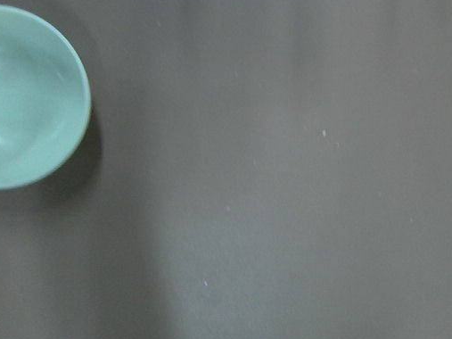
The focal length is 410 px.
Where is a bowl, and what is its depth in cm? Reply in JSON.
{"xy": [32, 95], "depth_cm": 35.6}
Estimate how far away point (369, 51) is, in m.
0.400
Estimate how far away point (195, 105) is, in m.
0.380
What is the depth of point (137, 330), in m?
0.377
